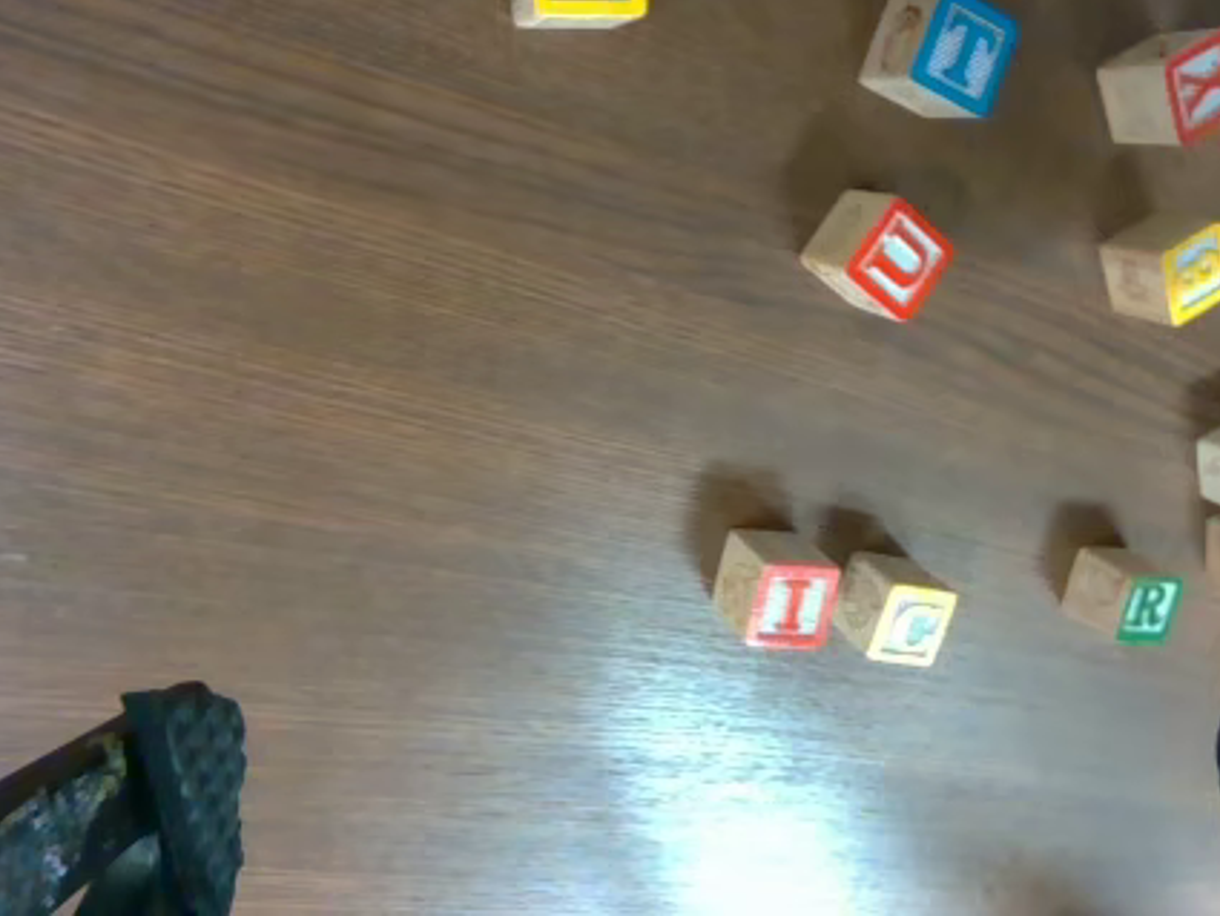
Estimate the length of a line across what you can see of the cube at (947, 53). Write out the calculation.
Physical size ≈ 4.1 cm
Edge pixels: (879, 28), (1003, 74)
Size in pixels = √((1003 − 879)² + (74 − 28)²) = 132 px
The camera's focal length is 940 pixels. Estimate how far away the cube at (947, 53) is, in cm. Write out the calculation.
Distance from the camera = focal length × physical size / size in pixels = 940 × 4.1 / 132 = 29.2 cm
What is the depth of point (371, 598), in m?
0.295
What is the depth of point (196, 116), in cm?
24.2
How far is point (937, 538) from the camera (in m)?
0.371
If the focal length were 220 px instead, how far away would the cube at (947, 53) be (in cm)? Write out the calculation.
Distance from the camera = focal length × physical size / size in pixels = 220 × 4.1 / 132 = 6.8 cm
